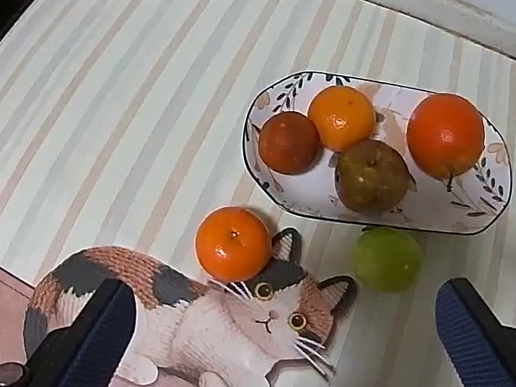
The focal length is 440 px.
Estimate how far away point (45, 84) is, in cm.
44.2
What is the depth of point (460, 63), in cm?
51.1
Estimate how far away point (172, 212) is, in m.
0.395
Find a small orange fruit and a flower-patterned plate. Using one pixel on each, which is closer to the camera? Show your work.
Small orange fruit: pixel (446, 128), depth ≈ 37.5 cm
Flower-patterned plate: pixel (474, 203), depth ≈ 41.4 cm
Depths: 37.5 < 41.4
Answer: small orange fruit
